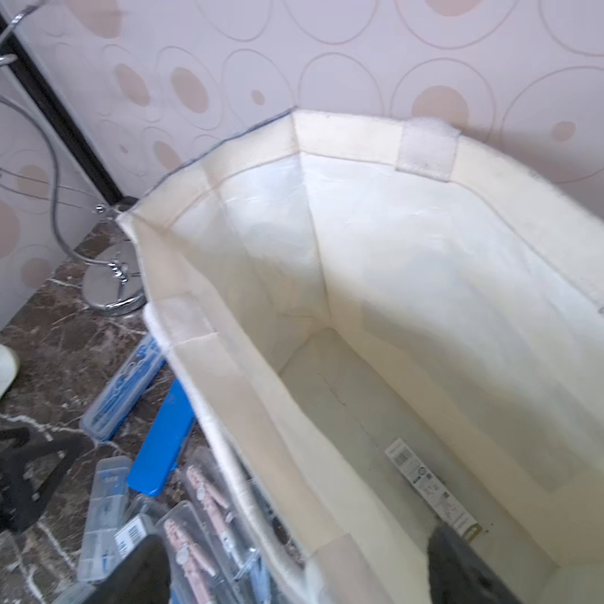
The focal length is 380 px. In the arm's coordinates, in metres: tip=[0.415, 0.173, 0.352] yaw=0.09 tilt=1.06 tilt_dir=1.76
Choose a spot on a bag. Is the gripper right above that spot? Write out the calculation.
Bag: pixel (390, 298)
Spot straight below the gripper: (328, 568)
Offset right in the image ≈ 0.055 m
Offset up in the image ≈ 0.217 m
Image right, in the arm's axes = (cos(yaw), sin(yaw)) = (cos(0.09), sin(0.09)) = (0.996, 0.090)
Image up, in the arm's axes = (-sin(yaw), cos(yaw)) = (-0.090, 0.996)
Move = offset right × image right + offset up × image up = 0.055 × (0.996, 0.090) + 0.217 × (-0.090, 0.996) = (0.035, 0.221) m
Goal = tip + move = (0.415, 0.173) + (0.035, 0.221) = (0.450, 0.394) m
Distance to move = √(0.035² + 0.221²) = 0.224 m
Lined up (within 0.02 m)? 0.224 ≥ 0.02, so no
